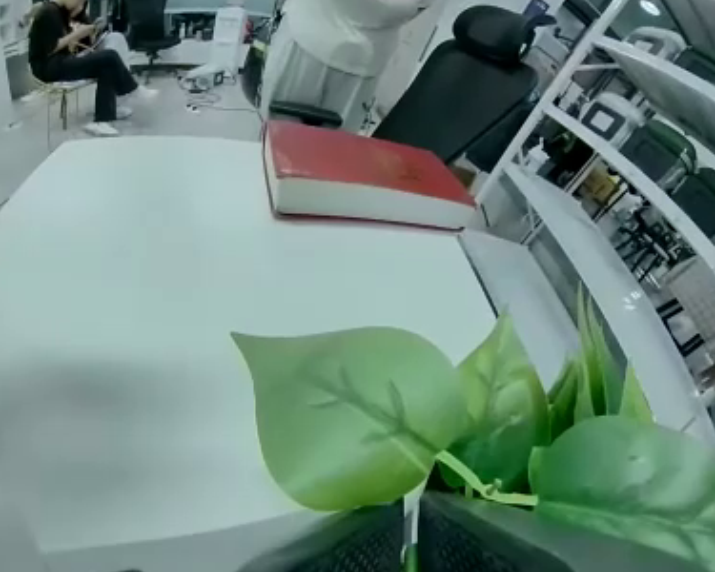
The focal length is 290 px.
- the surface at (382, 271)-to-surface at (559, 317) depth gap: 1.19 m
- depth to the surface at (393, 185): 0.35 m
- lens-to-surface at (550, 235) distance: 1.81 m
